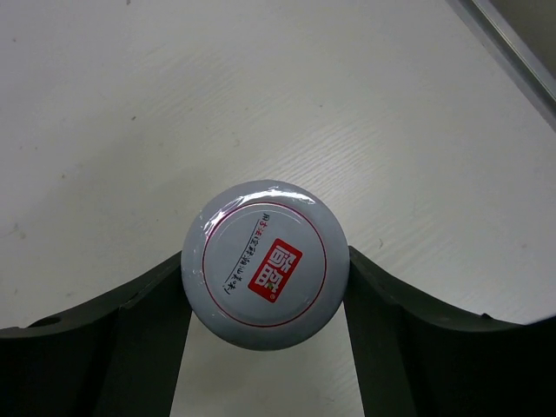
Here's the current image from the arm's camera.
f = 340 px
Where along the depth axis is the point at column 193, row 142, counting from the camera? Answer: 228 millimeters
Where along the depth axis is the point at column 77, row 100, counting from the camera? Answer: 233 millimeters
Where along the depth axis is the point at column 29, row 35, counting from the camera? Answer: 240 millimeters
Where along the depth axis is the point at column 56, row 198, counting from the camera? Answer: 223 millimeters
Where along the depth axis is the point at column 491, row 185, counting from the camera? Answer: 222 millimeters
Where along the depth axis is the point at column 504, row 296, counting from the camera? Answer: 212 millimeters
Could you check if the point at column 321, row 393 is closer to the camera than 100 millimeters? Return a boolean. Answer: False
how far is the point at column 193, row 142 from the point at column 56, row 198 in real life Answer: 97 millimeters
